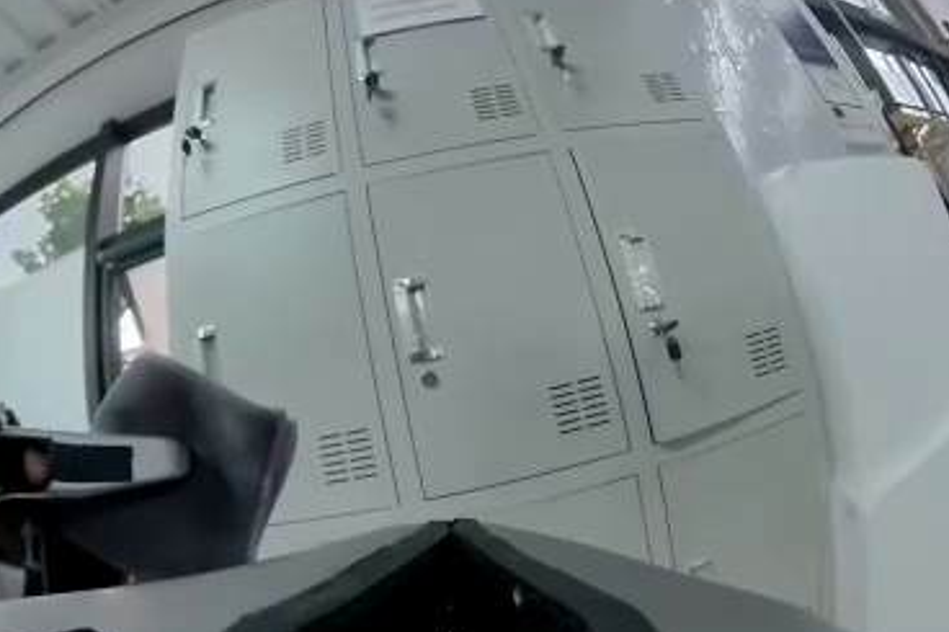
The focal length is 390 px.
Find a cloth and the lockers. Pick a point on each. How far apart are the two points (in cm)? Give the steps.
Cloth: at (228, 475), depth ~ 19.1 cm
Lockers: at (483, 295), depth ~ 47.9 cm
Offset in the image plane ~ 21.0 cm
Depth offset = 47.9 - 19.1 = 28.8 cm
Total distance = sqrt(offset in the image plane**2 + depth offset**2) = sqrt(21.0**2 + 28.8**2) = 35.6 cm
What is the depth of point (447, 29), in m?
0.56
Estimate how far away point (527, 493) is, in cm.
43.9
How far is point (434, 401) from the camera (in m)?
0.46
